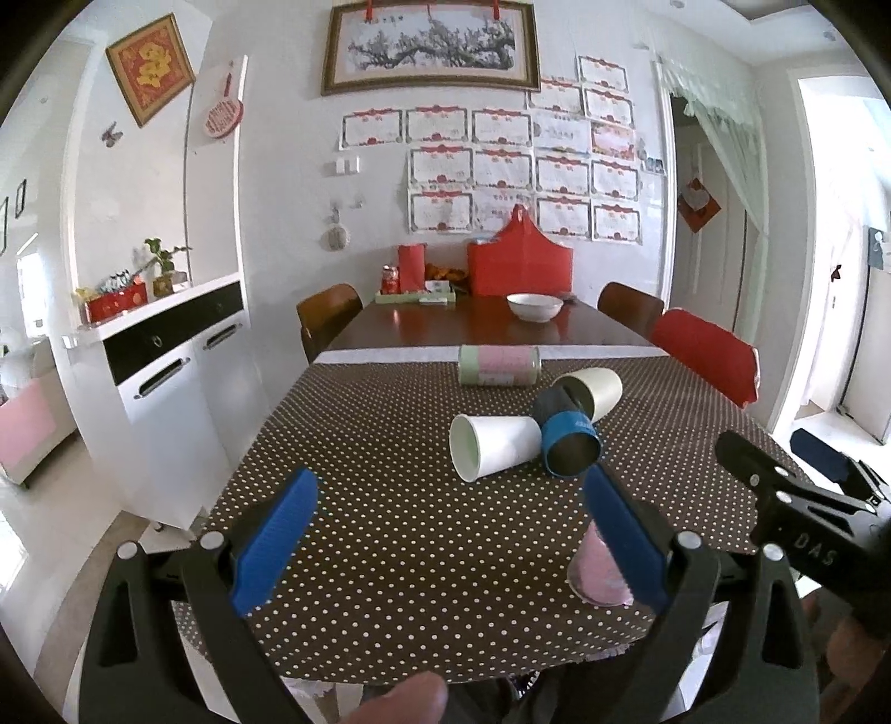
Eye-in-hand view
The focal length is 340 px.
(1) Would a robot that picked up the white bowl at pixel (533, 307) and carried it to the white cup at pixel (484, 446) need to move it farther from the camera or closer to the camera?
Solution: closer
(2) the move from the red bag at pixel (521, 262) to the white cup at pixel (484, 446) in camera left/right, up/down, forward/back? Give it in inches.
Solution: 9.8 inches to the left; 19.7 inches down; 36.3 inches back
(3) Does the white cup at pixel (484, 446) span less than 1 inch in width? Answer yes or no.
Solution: no
